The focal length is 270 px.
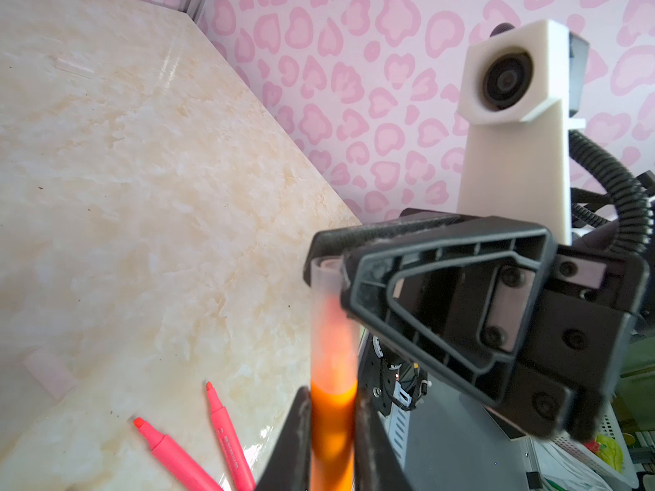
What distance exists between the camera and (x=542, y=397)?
0.313 feet

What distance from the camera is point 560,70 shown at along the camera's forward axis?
104 millimetres

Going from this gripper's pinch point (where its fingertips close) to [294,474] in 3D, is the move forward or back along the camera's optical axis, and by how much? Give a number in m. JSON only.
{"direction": "back", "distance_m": 0.036}

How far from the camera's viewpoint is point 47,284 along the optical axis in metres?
0.24

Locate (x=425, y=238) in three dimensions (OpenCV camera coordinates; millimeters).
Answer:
(31, -2, 86)

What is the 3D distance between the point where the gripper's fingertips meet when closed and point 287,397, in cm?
26.5

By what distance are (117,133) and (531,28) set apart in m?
0.43

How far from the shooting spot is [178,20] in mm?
587

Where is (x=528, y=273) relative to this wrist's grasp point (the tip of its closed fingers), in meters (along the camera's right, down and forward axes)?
(0.072, -0.040, 0.004)

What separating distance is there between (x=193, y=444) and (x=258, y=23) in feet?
2.44

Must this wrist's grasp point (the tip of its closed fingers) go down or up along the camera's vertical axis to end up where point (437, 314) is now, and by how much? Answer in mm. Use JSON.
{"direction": "up", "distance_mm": 21}

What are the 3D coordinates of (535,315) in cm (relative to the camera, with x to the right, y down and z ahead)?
(8.2, 2.6, 10.6)

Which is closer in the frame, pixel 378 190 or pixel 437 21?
pixel 437 21

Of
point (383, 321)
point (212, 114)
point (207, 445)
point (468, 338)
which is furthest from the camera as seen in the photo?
point (212, 114)

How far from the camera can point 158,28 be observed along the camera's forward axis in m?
0.53

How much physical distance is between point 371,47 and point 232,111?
0.31 meters

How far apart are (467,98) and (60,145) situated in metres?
0.39

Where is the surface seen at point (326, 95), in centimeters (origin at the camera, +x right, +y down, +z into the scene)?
(-0.3, -32.7, 64.0)

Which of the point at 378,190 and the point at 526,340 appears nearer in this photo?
the point at 526,340

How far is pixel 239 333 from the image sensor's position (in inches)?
12.93

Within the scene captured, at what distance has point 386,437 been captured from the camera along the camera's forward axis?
2.77 inches

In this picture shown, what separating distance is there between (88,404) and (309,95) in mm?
643

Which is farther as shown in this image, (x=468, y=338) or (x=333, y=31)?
(x=333, y=31)

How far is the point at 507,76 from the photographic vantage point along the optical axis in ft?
0.38

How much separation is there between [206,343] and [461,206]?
279 millimetres

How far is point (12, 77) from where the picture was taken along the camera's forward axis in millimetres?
301

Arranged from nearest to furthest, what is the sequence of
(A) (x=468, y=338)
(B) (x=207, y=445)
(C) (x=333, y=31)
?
(A) (x=468, y=338), (B) (x=207, y=445), (C) (x=333, y=31)
